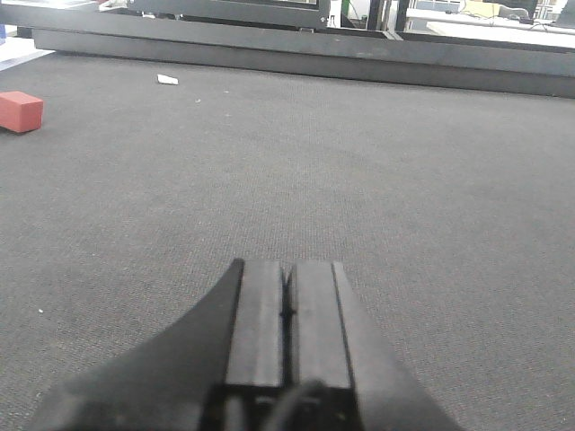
Compute the depth of the small red block located at (19, 109) in camera coordinates. (in cm) Reply in plain English.
Answer: Depth: 50.1 centimetres.
Is it the conveyor located at (403, 180) or the white scrap located at (167, 78) that's closer to the camera? Reply in plain English.
Answer: The conveyor.
Guess how far point (274, 207) is from the lens. (in cm) Reply in plain English.
Answer: About 41.5 centimetres.
Please estimate how far the white scrap located at (167, 78) lies from the small red block located at (19, 109). (in cm) Reply in plain English.
Answer: Just about 30.4 centimetres.
Can you tell how far point (114, 228) is from the camera? (in cm) Reply in plain English.
Answer: 36.1 centimetres from the camera.
If I'm looking through this camera, how far away is point (103, 65)? (in cm) Reply in plain English.
Answer: About 82.1 centimetres from the camera.
Depth-wise, which is further back, point (66, 391) or point (400, 70)? Reply in plain English.
Answer: The more distant is point (400, 70).
At what distance from the camera does point (561, 156) appear? (in cm) Reply in plain English.
Answer: The depth is 60.2 centimetres.
